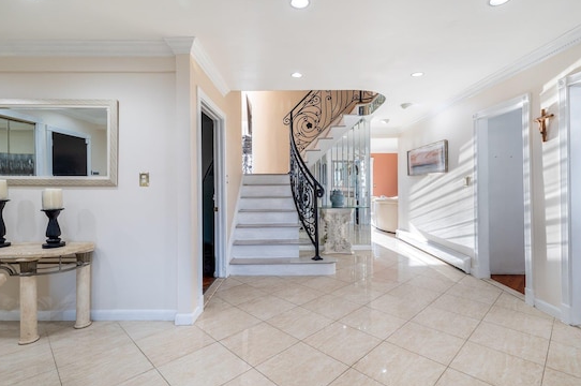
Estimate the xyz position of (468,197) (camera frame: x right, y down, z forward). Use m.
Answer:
(2.55, 0.07, 3.79)

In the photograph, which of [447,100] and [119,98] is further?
[447,100]

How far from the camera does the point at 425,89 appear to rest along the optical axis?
3.73 metres

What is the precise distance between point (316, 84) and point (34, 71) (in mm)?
2912

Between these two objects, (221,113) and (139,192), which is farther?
(221,113)

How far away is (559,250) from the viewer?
2489 millimetres

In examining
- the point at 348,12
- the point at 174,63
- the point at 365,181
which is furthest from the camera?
the point at 365,181

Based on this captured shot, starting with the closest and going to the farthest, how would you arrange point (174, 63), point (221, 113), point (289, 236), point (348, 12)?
point (348, 12) < point (174, 63) < point (221, 113) < point (289, 236)

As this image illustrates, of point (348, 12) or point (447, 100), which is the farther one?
point (447, 100)

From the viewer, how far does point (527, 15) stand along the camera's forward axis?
6.68ft

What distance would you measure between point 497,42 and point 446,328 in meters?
2.65

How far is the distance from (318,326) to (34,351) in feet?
7.34

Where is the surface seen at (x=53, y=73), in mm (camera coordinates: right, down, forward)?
(-2228, -1126, 2615)

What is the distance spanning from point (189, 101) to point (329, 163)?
12.7 ft

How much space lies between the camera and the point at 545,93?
2.60 meters

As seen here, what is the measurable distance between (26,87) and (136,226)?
166 centimetres

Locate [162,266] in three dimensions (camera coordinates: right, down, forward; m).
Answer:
(-1.22, 0.70, 2.66)

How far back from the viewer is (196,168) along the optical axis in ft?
8.90

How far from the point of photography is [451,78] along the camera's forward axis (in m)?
3.34

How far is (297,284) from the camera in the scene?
138 inches

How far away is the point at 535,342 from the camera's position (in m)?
2.12

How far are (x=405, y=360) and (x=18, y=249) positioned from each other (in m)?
3.19

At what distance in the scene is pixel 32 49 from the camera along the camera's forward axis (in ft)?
8.42
